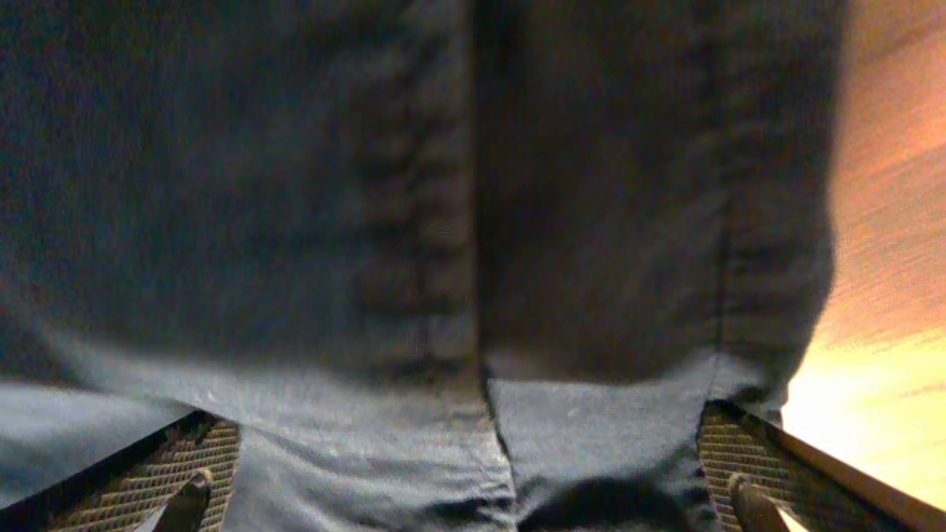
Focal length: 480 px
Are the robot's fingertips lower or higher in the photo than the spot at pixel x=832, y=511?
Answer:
Higher
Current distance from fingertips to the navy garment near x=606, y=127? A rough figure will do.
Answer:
About 6 cm
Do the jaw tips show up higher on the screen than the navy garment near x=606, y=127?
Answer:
No
